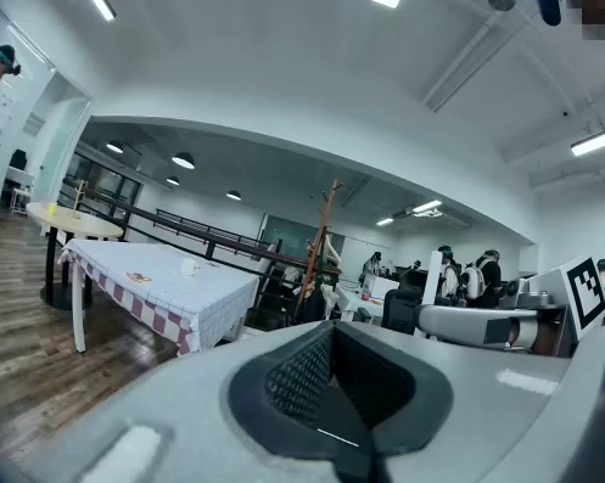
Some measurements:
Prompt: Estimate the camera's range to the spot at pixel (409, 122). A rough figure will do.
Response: 1.8m.

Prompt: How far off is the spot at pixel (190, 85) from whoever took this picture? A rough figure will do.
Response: 1.9m.

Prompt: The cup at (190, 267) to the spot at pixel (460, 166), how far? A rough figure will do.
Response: 3.1m.

